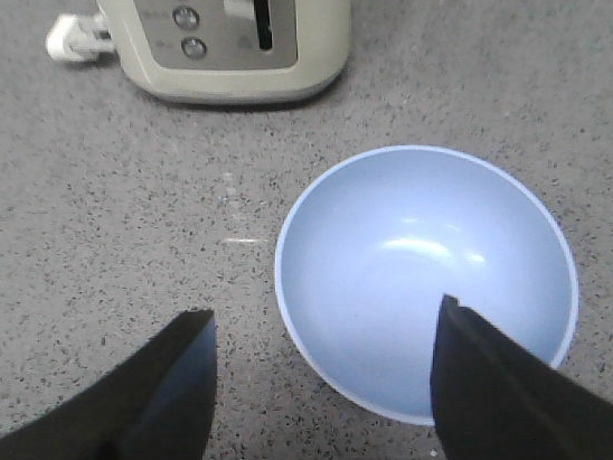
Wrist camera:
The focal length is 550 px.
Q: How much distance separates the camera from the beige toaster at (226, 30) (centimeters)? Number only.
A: 30
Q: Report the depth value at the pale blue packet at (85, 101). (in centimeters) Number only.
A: No pale blue packet in view
